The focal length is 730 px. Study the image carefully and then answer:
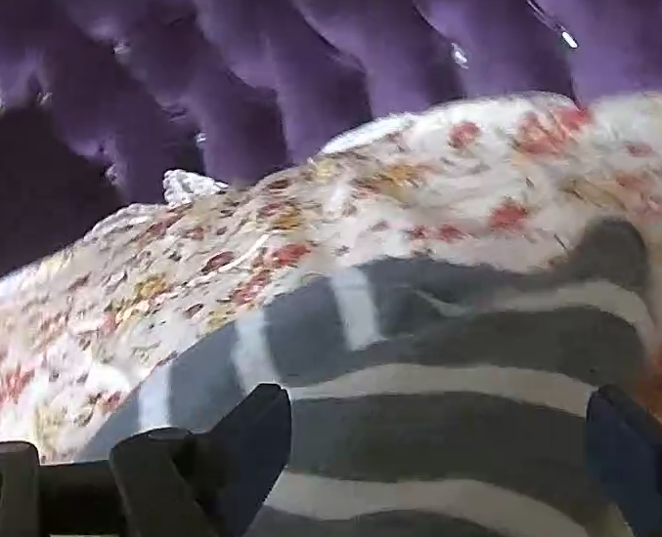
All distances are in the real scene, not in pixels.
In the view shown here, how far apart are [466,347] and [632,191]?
16.8 cm

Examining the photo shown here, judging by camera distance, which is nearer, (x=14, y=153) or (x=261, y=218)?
(x=261, y=218)

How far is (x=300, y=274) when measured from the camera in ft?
1.253

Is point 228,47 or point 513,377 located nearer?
point 513,377

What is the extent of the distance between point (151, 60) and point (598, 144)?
1.473 ft

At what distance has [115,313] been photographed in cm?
46.7

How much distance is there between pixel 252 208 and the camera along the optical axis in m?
0.529

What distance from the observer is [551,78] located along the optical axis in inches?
17.45

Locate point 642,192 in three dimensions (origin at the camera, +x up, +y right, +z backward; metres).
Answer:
(0.034, 0.141, -0.310)

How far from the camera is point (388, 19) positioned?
0.519 m

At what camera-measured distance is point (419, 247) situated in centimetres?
34.6

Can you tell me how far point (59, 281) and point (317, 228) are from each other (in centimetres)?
28.2

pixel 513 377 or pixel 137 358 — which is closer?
pixel 513 377

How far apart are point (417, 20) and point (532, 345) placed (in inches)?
14.70

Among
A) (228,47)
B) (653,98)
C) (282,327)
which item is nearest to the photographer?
(282,327)

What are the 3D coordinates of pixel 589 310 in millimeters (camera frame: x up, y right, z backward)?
(-12, 72, -197)

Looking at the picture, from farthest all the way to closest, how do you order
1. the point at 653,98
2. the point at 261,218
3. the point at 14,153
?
the point at 14,153, the point at 261,218, the point at 653,98

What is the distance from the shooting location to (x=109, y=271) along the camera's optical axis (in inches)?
21.93

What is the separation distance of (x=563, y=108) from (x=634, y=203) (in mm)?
129

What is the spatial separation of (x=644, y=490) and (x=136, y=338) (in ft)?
1.196

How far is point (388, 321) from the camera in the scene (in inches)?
9.54

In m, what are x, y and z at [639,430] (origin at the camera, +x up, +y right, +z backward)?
(-0.024, 0.045, -0.099)

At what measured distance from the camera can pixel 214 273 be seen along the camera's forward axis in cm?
45.4
